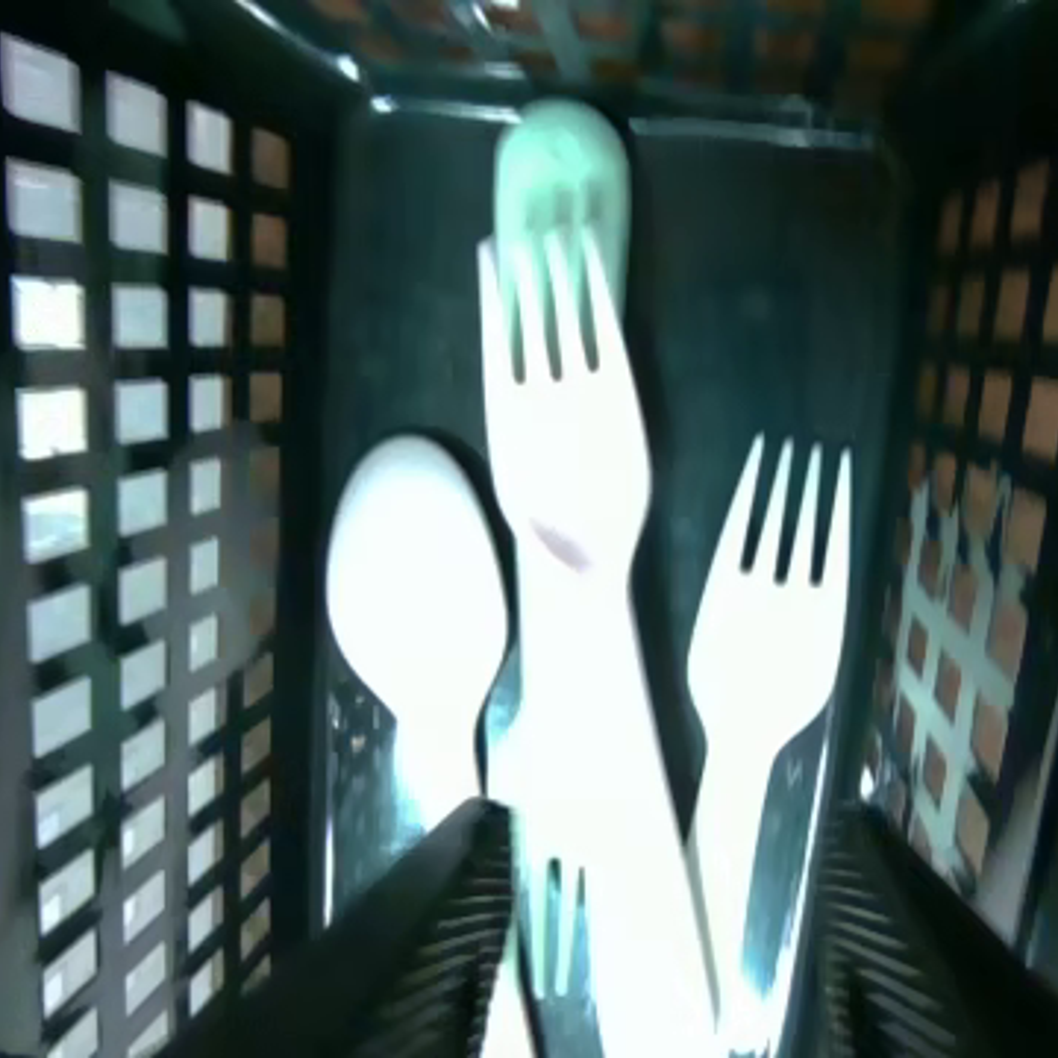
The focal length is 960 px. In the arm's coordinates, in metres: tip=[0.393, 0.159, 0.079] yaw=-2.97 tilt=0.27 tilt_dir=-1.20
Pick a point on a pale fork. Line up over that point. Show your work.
Pale fork: at (571, 589)
Spot straight below the gripper: (690, 643)
Error right in the picture ≈ -0.020 m
Error up in the picture ≈ 0.013 m
Picture right, in the arm's axes = (cos(yaw), sin(yaw)) = (cos(-2.97), sin(-2.97)) = (-0.985, -0.171)
Picture up, in the arm's axes = (-sin(yaw), cos(yaw)) = (0.171, -0.985)
Move = error right * picture right + error up * picture up = -0.020 * (-0.985, -0.171) + 0.013 * (0.171, -0.985) = (0.022, -0.009) m
New position = tip + move = (0.393, 0.159) + (0.022, -0.009) = (0.415, 0.150) m
Distance to move = sqrt(0.022^2 + (-0.009)^2) = 0.024 m
Lined up before the move (within 0.02 m)? 0.024 >= 0.02, so no
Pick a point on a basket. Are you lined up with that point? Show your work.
Basket: at (119, 530)
Spot straight below the gripper: (690, 643)
Error right in the picture ≈ -0.073 m
Error up in the picture ≈ 0.029 m
Picture right, in the arm's axes = (cos(yaw), sin(yaw)) = (cos(-2.97), sin(-2.97)) = (-0.985, -0.171)
Picture up, in the arm's axes = (-sin(yaw), cos(yaw)) = (0.171, -0.985)
Move = error right * picture right + error up * picture up = -0.073 * (-0.985, -0.171) + 0.029 * (0.171, -0.985) = (0.077, -0.016) m
New position = tip + move = (0.393, 0.159) + (0.077, -0.016) = (0.470, 0.143) m
Distance to move = sqrt(0.077^2 + (-0.016)^2) = 0.079 m
Lined up (within 0.02 m)? 0.079 >= 0.02, so no
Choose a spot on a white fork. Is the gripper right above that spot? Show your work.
White fork: at (780, 589)
Spot straight below the gripper: (690, 643)
Error right in the picture ≈ 0.016 m
Error up in the picture ≈ 0.010 m
Picture right, in the arm's axes = (cos(yaw), sin(yaw)) = (cos(-2.97), sin(-2.97)) = (-0.985, -0.171)
Picture up, in the arm's axes = (-sin(yaw), cos(yaw)) = (0.171, -0.985)
Move = error right * picture right + error up * picture up = 0.016 * (-0.985, -0.171) + 0.010 * (0.171, -0.985) = (-0.014, -0.013) m
New position = tip + move = (0.393, 0.159) + (-0.014, -0.013) = (0.379, 0.146) m
Distance to move = sqrt((-0.014)^2 + (-0.013)^2) = 0.019 m
Lined up (within 0.02 m)? 0.019 < 0.02, so yes
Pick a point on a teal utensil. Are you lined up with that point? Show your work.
Teal utensil: at (562, 163)
Spot straight below the gripper: (690, 643)
Error right in the picture ≈ -0.021 m
Error up in the picture ≈ 0.082 m
Picture right, in the arm's axes = (cos(yaw), sin(yaw)) = (cos(-2.97), sin(-2.97)) = (-0.985, -0.171)
Picture up, in the arm's axes = (-sin(yaw), cos(yaw)) = (0.171, -0.985)
Move = error right * picture right + error up * picture up = -0.021 * (-0.985, -0.171) + 0.082 * (0.171, -0.985) = (0.035, -0.077) m
New position = tip + move = (0.393, 0.159) + (0.035, -0.077) = (0.428, 0.082) m
Distance to move = sqrt(0.035^2 + (-0.077)^2) = 0.085 m
Lined up (within 0.02 m)? 0.085 >= 0.02, so no
